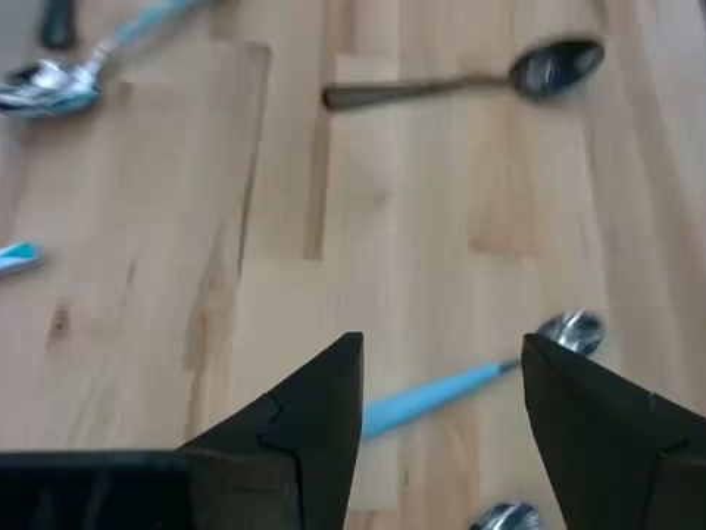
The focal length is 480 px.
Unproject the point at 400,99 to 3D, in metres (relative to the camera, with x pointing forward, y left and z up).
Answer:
(0.322, -0.033, 0.112)

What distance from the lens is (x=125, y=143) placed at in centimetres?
29.2

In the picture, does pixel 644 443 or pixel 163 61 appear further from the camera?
pixel 163 61

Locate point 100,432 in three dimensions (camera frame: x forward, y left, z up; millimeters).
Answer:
(235, 118, -79)

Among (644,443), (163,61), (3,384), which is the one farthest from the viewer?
(163,61)

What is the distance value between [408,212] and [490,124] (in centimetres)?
9.4

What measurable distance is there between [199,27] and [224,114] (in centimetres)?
7.2

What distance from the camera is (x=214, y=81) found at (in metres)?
0.314

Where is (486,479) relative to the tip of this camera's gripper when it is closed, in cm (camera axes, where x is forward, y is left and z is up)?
(12.9, -4.7, -9.0)

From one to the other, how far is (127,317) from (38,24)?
0.204 m

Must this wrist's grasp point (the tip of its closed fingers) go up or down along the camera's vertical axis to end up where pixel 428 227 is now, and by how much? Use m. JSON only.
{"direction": "up", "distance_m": 0.043}

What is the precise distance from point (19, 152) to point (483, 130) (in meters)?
0.278

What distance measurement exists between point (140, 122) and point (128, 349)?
0.137 metres

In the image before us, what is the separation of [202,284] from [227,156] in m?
0.082

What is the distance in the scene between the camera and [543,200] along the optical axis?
0.990 feet

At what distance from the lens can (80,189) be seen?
0.916ft

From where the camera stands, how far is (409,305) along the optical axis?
269 mm

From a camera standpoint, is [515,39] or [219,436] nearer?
[219,436]

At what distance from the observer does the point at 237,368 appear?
24.9cm

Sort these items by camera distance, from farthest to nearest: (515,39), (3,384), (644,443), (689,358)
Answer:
(515,39) > (689,358) > (3,384) > (644,443)

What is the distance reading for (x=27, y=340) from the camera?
247mm

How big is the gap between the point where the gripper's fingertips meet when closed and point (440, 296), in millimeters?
167

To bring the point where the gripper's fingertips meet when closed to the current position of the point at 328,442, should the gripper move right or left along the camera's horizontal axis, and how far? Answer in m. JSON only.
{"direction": "left", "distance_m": 0.025}

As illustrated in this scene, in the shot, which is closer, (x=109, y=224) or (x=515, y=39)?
(x=109, y=224)

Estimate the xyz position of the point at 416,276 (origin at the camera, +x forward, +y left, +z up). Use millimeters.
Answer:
(276, -38, -6)

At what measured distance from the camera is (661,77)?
35.4cm

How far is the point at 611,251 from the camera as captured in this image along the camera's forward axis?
0.292m
